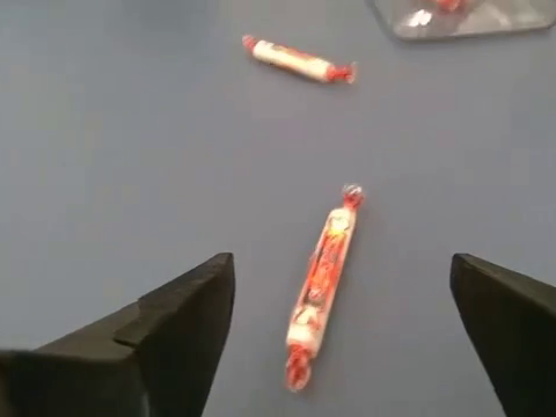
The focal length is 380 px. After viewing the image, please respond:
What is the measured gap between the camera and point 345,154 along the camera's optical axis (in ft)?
0.668

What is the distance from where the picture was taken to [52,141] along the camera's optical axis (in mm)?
236

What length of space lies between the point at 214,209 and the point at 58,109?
0.149m

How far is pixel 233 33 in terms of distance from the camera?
1.016ft

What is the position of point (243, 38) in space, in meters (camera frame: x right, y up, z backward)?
(-0.025, 0.126, -0.282)

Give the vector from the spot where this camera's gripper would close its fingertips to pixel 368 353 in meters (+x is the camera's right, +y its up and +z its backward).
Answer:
(0.014, -0.033, -0.026)

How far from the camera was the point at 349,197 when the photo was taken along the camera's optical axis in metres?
0.172

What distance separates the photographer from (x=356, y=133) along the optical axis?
21.5 centimetres

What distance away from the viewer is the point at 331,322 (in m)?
0.143

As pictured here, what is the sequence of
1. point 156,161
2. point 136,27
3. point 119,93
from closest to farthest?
point 156,161 < point 119,93 < point 136,27

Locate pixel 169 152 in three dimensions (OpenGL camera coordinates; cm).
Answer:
(-6.1, 3.2, -21.9)

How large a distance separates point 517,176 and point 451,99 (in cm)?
7.2

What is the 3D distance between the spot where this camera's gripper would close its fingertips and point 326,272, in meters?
0.039

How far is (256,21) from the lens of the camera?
32.1cm

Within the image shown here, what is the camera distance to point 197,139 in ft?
0.737

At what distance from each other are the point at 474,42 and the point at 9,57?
1.185 feet

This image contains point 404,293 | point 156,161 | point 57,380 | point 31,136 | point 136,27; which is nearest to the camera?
point 57,380

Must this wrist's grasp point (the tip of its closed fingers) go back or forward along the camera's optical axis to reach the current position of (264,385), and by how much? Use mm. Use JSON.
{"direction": "forward", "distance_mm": 23}

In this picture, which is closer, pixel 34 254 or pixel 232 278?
pixel 232 278

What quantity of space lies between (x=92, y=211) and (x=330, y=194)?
0.391ft

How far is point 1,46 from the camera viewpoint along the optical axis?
1.074ft

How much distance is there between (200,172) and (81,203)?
0.061 m

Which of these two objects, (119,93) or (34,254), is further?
(119,93)

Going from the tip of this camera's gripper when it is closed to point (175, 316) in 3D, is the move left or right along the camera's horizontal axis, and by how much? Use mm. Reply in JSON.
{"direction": "left", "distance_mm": 38}

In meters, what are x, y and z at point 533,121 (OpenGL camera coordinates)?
(0.150, 0.052, -0.208)

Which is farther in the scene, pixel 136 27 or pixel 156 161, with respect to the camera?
pixel 136 27

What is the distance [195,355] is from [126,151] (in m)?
0.172
